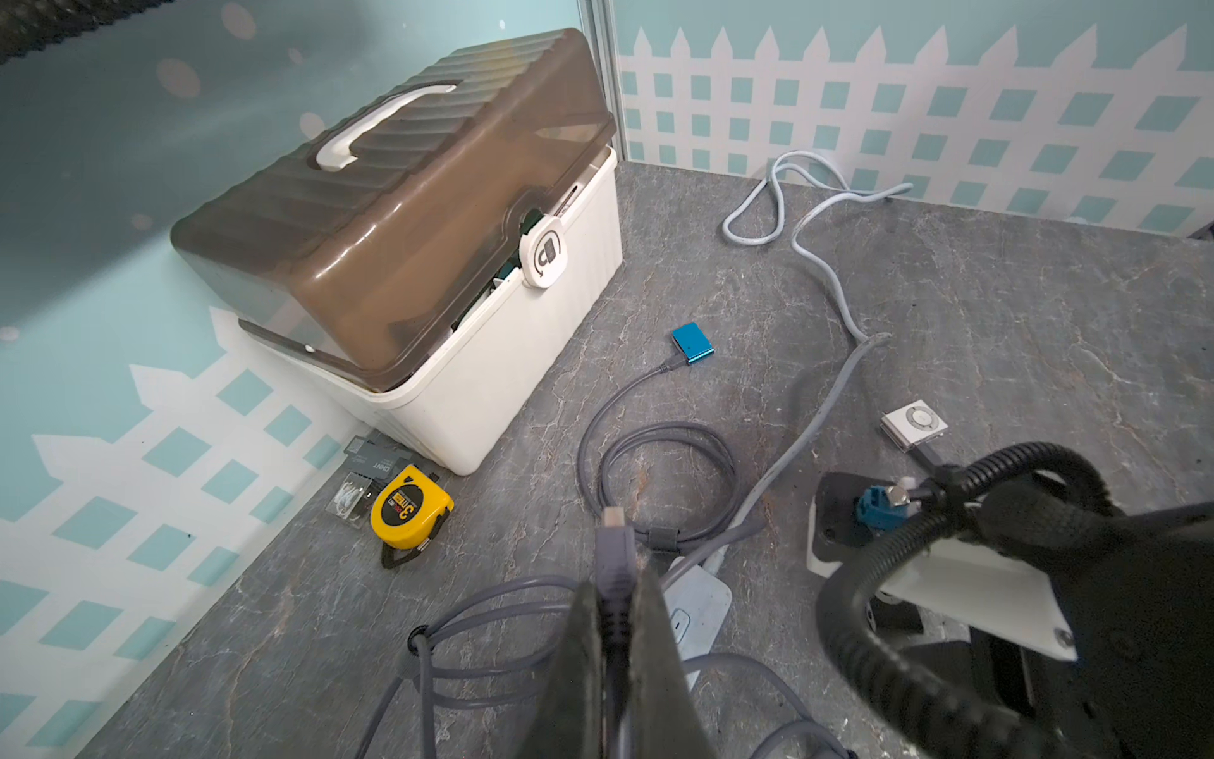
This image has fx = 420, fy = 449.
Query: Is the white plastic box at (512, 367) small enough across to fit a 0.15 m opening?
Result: no
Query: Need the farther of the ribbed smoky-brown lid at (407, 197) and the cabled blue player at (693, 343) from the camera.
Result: cabled blue player
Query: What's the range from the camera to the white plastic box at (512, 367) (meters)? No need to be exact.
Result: 0.38
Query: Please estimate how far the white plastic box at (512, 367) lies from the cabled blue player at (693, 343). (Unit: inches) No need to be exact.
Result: 7
